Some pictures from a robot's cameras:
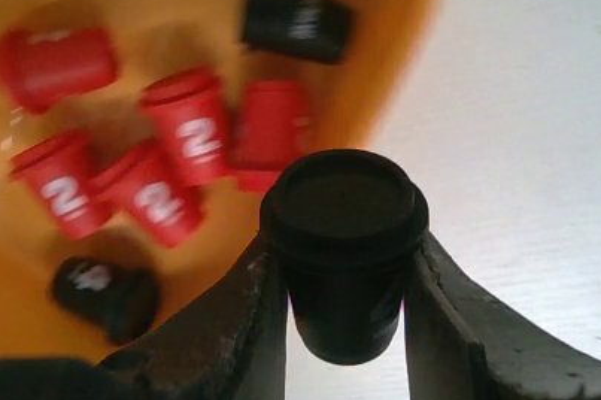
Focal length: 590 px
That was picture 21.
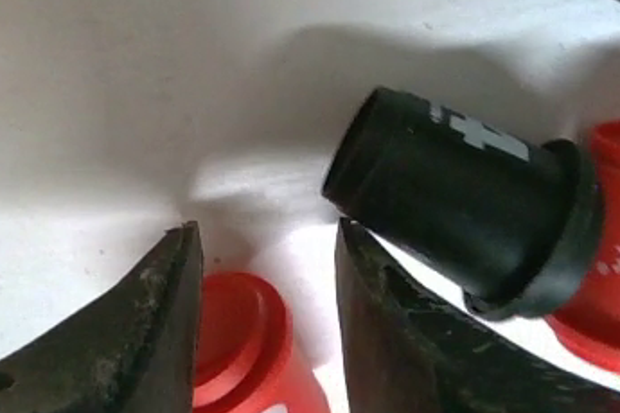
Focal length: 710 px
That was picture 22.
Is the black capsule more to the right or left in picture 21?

left

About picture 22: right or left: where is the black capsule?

right

